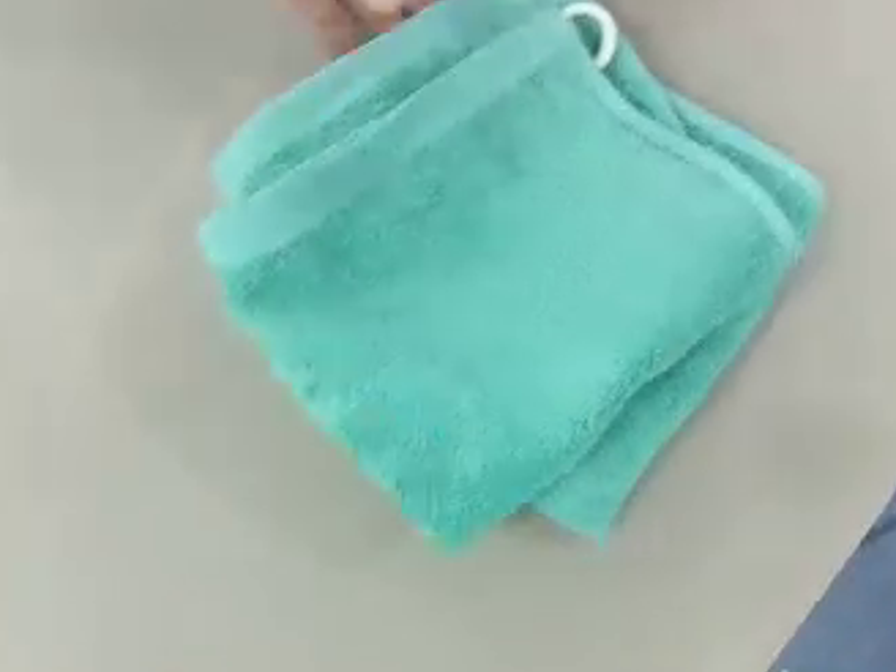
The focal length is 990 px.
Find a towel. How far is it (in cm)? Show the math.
Location: (495, 249)
Edge pixels: (310, 79), (687, 415)
Size in pixels = √((687 - 310)² + (415 - 79)²) = 505 px
Physical size ≈ 19.9 cm
Depth = focal length · physical size / size in pixels = 990 · 19.9 / 505 = 39.0 cm
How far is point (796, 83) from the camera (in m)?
0.412
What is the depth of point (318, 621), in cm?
43.1
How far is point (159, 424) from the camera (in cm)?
43.5
